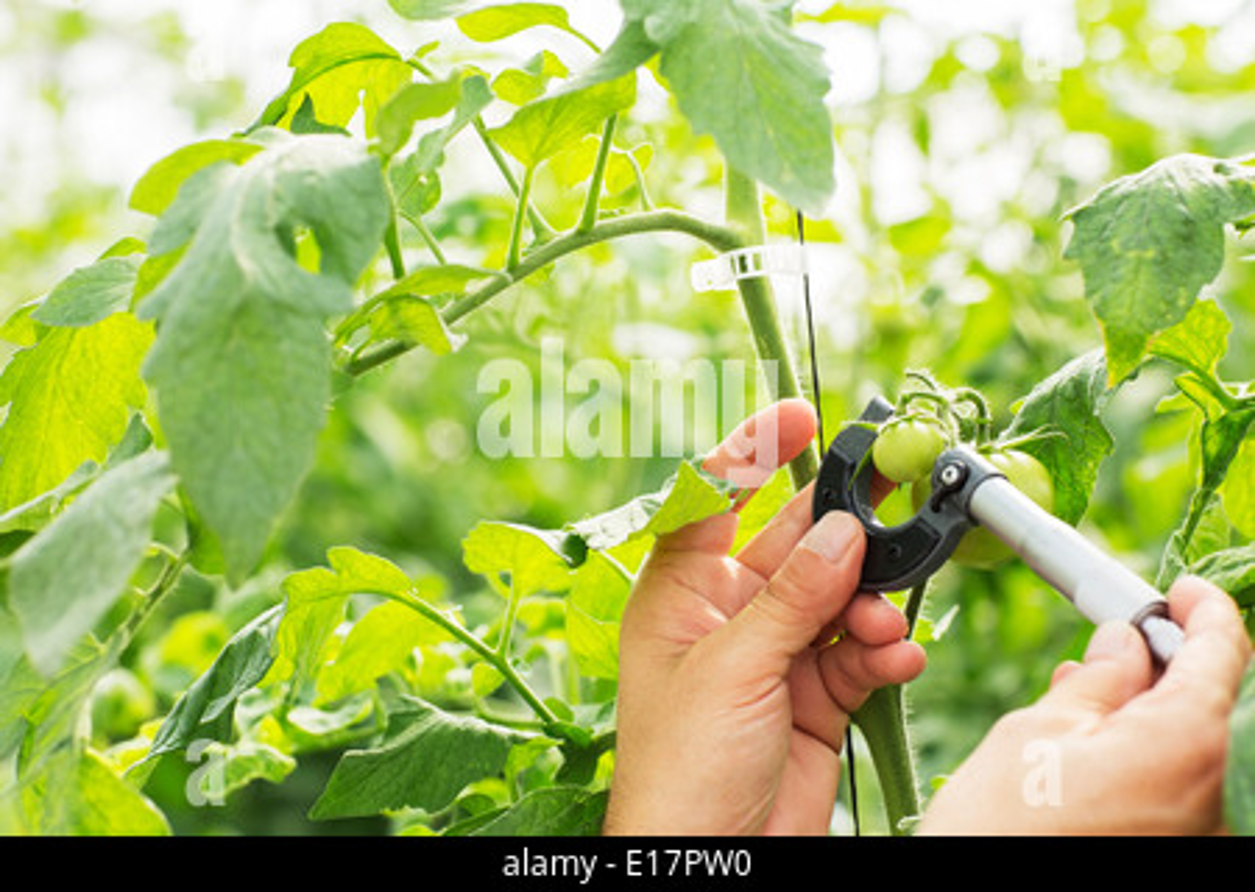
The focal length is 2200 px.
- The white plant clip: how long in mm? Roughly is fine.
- 49 mm.
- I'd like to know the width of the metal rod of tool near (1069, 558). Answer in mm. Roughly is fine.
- 21 mm.
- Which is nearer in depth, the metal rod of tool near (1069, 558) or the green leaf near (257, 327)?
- The green leaf.
